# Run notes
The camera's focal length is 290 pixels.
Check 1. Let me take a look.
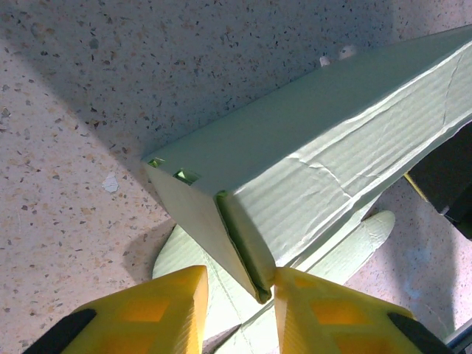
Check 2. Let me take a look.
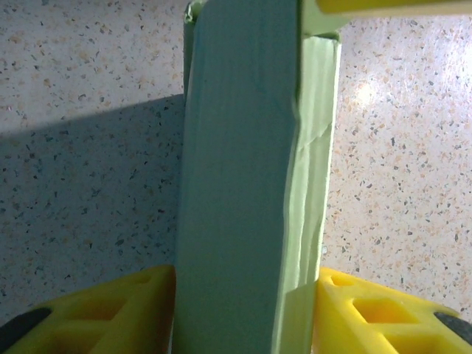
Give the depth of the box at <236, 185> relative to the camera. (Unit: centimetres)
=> 7.0 cm.
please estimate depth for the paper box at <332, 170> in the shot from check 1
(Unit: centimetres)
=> 9.3 cm.
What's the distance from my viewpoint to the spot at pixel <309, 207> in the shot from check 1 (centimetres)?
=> 9.1 cm.
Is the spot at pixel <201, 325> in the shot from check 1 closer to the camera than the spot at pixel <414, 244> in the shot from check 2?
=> Yes.
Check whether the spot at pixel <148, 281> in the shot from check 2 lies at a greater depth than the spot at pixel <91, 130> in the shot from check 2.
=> No.
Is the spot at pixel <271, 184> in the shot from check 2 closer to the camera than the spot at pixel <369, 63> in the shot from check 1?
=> Yes.
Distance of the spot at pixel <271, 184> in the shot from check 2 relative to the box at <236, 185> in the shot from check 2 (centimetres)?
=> 0.9 cm.
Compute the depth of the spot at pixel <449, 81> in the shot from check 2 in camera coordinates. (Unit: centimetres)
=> 19.6 cm.
